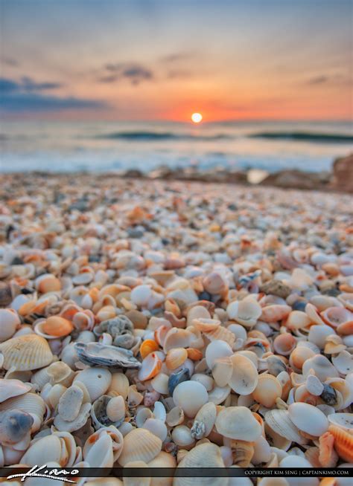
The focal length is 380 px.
The ribbed shell at pixel 140,446 — how wide is it in reality (m)?
Answer: about 0.026 m
I want to know how far the ribbed shell at pixel 140,446 is from the camera. Report lengths in m.
Answer: about 0.223 m
Give me a length estimate for the seashell at pixel 106,355. Report lengths in m.
Answer: about 0.048 m
Tell me how far into the scene the seashell at pixel 106,355 sits, measured from the camera. Report lengths in m.
Answer: about 0.277 m
I want to know how far the seashell at pixel 106,355 is from the ribbed shell at pixel 140,446. Report lengths in m.
Answer: about 0.073 m
